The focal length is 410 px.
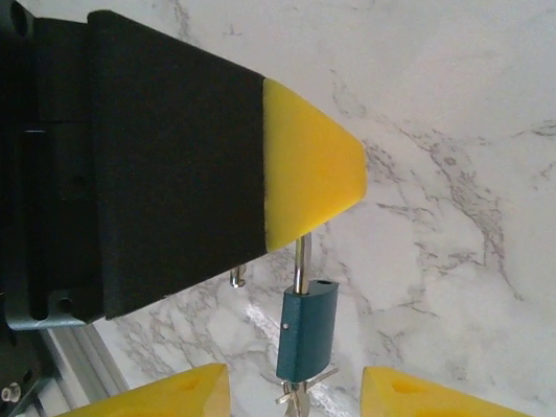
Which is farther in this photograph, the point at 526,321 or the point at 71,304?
the point at 526,321

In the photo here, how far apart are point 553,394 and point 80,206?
0.635 feet

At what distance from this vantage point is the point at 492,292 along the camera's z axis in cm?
18.3

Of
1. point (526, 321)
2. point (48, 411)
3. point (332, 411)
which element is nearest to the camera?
point (526, 321)

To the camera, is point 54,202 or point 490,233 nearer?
point 54,202

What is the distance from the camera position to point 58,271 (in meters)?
0.087

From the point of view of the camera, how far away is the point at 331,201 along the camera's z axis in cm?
9.6

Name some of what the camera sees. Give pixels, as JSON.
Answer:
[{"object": "teal padlock", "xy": [305, 333]}]

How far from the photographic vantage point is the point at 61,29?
0.081 meters

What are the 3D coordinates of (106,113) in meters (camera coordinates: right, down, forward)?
(-0.032, -0.018, 0.078)

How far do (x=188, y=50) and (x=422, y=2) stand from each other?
188mm

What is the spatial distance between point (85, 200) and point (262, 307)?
164mm

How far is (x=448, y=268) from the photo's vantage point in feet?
0.633

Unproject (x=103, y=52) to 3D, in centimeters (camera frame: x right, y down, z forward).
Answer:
(-3.2, -2.9, 7.8)

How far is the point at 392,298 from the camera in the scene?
20.3 centimetres

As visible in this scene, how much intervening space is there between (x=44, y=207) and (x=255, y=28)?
0.722 feet

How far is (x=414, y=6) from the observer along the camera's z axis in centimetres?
22.3

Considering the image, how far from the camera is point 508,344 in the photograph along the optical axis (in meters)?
0.176
